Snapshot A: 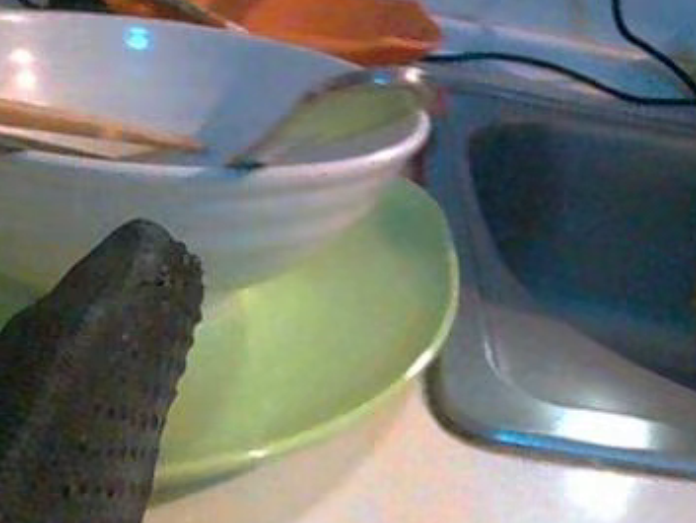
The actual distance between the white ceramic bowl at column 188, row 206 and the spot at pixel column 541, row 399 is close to 12.6cm.
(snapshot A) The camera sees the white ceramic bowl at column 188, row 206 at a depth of 17.5cm.
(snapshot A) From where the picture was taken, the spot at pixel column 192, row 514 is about 18.4cm away.
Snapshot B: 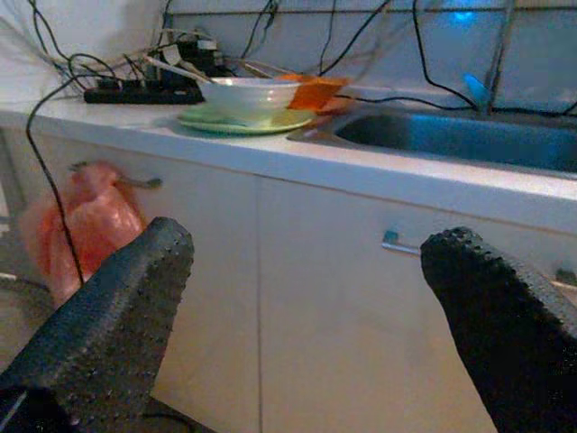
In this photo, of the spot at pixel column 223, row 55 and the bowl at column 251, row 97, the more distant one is the spot at pixel column 223, row 55.
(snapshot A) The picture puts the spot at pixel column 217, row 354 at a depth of 21.7cm.
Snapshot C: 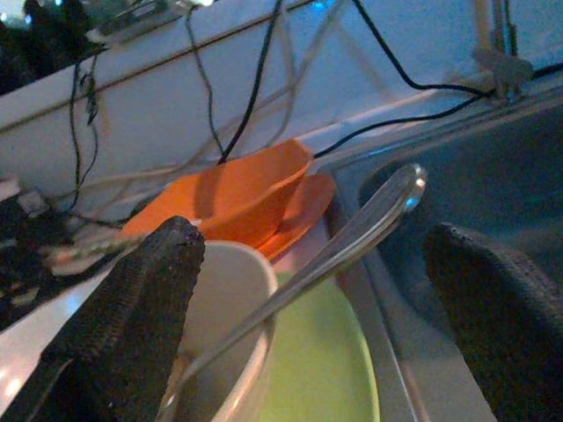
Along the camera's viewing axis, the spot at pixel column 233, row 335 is 13.0cm out.
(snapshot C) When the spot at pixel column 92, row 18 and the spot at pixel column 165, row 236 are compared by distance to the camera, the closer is the spot at pixel column 165, row 236.
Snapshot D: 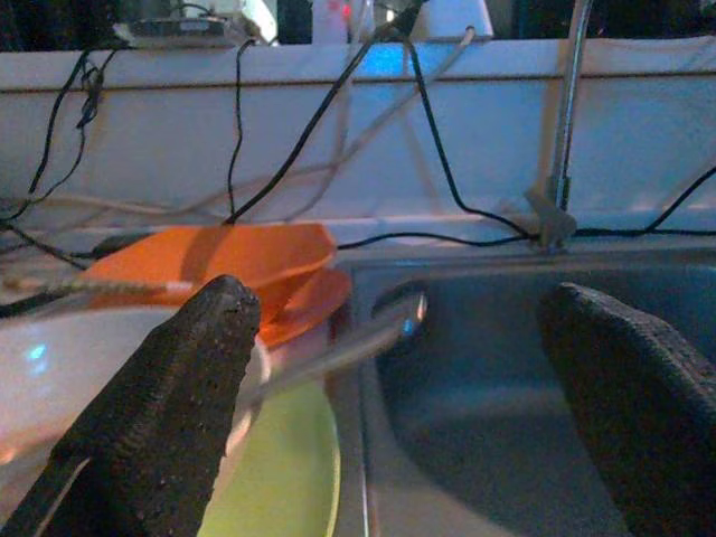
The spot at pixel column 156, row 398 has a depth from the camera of 6.2cm.
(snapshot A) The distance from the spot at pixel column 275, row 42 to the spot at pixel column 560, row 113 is 31.4cm.
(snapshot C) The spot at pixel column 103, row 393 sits 5.7cm from the camera.
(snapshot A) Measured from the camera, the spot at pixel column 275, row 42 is 29.0cm away.
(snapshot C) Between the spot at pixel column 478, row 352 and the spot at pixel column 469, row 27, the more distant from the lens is the spot at pixel column 469, row 27.
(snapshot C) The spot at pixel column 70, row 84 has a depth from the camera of 46.6cm.
